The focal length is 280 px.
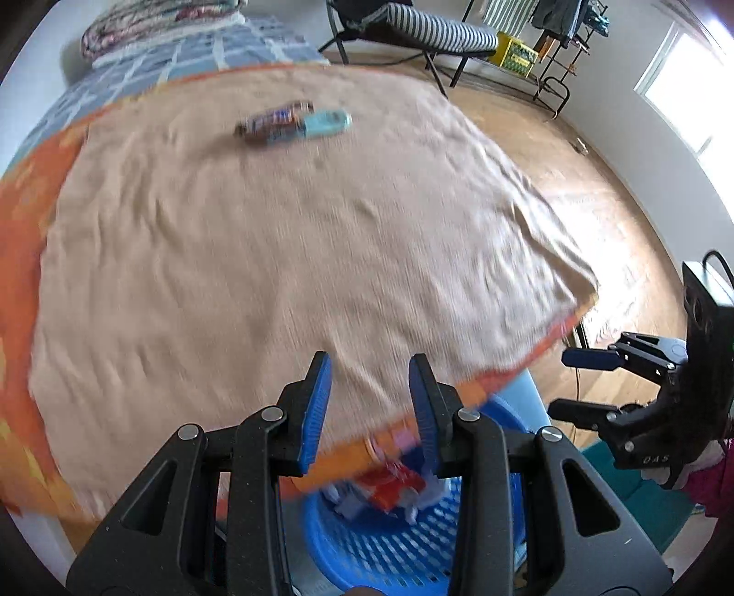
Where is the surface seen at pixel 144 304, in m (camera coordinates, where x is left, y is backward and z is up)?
(0.163, -0.157, -0.010)

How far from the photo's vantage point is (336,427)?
0.545 ft

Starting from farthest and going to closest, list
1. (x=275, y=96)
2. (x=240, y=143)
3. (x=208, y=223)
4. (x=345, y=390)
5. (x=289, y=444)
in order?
(x=275, y=96) → (x=240, y=143) → (x=208, y=223) → (x=345, y=390) → (x=289, y=444)

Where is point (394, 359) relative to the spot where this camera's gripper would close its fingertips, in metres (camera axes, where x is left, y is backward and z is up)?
(-0.018, -0.064, -0.014)

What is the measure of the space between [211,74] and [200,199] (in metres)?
0.388

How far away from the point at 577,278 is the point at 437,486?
355mm

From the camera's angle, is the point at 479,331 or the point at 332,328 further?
the point at 479,331

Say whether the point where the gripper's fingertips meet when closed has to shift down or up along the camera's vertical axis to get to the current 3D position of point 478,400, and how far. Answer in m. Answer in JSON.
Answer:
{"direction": "down", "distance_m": 0.054}

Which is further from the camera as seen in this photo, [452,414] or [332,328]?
[332,328]

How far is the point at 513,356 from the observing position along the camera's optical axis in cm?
22.9

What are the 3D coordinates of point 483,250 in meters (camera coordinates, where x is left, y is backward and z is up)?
(-0.113, -0.262, 0.039)

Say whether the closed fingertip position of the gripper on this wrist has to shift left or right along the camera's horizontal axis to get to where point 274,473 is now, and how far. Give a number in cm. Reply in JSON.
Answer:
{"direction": "left", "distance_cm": 2.3}

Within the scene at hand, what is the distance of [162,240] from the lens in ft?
0.596

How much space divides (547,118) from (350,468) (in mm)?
2767

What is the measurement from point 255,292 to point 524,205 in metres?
0.346

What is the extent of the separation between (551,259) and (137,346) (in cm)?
42.6

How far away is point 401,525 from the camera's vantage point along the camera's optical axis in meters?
0.330

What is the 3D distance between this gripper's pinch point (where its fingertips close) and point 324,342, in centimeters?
6.2

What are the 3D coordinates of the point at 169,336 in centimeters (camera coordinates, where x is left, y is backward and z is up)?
(13.4, -15.5, -3.1)

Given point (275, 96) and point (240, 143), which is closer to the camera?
point (240, 143)

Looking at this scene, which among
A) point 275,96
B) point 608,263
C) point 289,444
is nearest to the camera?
point 289,444

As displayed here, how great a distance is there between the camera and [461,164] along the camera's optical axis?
0.336 metres

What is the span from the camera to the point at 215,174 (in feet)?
0.733

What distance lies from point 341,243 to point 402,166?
0.136 meters

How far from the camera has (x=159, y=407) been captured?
0.134m

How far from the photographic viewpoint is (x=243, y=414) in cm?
15.2

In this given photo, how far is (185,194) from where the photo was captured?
0.205m
